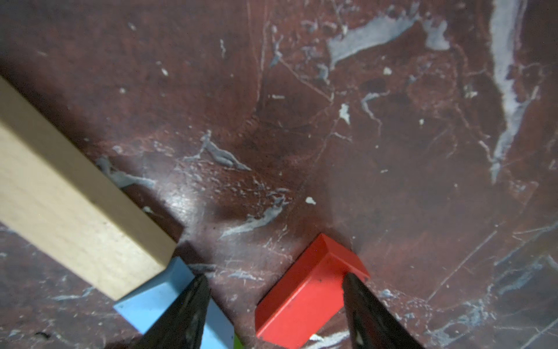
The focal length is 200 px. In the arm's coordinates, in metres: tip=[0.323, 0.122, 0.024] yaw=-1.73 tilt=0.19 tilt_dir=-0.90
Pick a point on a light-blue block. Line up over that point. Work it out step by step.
Light-blue block: at (150, 299)
Spot straight below the gripper: (272, 262)
Error right in the picture ≈ -0.057 m
Error up in the picture ≈ -0.001 m
Picture right, in the arm's axes = (cos(yaw), sin(yaw)) = (cos(-1.73), sin(-1.73)) = (-0.159, -0.987)
Picture up, in the arm's axes = (-sin(yaw), cos(yaw)) = (0.987, -0.159)
Move = error right × picture right + error up × picture up = -0.057 × (-0.159, -0.987) + (-0.001) × (0.987, -0.159) = (0.008, 0.056) m
Target = tip + move = (0.323, 0.122) + (0.008, 0.056) = (0.331, 0.178) m
Length of the move = √(0.008² + 0.056²) = 0.057 m
Lined up before the move (within 0.02 m)? 0.057 ≥ 0.02, so no
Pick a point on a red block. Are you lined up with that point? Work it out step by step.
Red block: at (305, 289)
Spot straight below the gripper: (272, 262)
Error right in the picture ≈ 0.014 m
Error up in the picture ≈ -0.005 m
Picture right, in the arm's axes = (cos(yaw), sin(yaw)) = (cos(-1.73), sin(-1.73)) = (-0.159, -0.987)
Picture up, in the arm's axes = (-sin(yaw), cos(yaw)) = (0.987, -0.159)
Move = error right × picture right + error up × picture up = 0.014 × (-0.159, -0.987) + (-0.005) × (0.987, -0.159) = (-0.007, -0.013) m
Target = tip + move = (0.323, 0.122) + (-0.007, -0.013) = (0.316, 0.109) m
Length of the move = √((-0.007)² + (-0.013)²) = 0.015 m
Lined up (within 0.02 m)? 0.015 < 0.02, so yes
